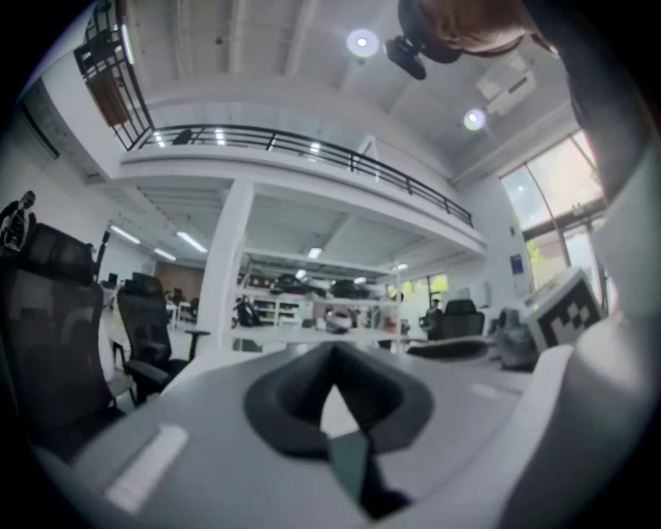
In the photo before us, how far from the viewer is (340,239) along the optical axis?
11.147 feet

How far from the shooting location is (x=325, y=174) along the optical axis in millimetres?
1747

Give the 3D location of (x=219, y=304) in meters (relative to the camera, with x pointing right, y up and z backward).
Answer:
(-0.982, -0.348, -1.178)

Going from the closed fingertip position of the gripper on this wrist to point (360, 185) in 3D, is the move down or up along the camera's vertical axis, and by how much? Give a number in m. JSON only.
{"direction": "up", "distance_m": 1.091}

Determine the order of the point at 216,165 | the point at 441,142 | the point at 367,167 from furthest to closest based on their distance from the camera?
1. the point at 441,142
2. the point at 367,167
3. the point at 216,165

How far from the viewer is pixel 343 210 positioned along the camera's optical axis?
6.591ft

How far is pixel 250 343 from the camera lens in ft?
6.678

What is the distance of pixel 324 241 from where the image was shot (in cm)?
351.0

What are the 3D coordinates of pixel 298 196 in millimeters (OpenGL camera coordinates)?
(-394, 829, -1790)

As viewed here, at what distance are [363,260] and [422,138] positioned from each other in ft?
14.097

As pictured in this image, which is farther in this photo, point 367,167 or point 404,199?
point 367,167

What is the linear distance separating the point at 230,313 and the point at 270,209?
1803 millimetres

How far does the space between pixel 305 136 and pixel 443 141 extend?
14.397 ft

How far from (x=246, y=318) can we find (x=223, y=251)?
0.819 metres

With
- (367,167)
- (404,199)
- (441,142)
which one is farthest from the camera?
(441,142)

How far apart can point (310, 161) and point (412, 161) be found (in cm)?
320.6

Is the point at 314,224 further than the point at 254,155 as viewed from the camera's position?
Yes

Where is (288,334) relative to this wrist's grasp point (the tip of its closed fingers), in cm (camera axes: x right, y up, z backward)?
(-47.1, -70.1, -146.8)

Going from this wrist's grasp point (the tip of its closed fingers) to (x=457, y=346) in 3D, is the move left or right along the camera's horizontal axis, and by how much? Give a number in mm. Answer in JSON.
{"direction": "right", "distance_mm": 140}

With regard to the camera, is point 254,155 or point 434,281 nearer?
point 254,155

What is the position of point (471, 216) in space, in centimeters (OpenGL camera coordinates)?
(402.9, 139.4, -349.1)

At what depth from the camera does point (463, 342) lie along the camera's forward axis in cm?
13.8

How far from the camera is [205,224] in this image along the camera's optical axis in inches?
110.39

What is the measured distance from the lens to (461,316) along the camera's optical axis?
133.5 cm

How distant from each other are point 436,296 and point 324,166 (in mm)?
5169

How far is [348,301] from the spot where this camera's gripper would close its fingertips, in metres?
1.594

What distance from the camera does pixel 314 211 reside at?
248.4 cm
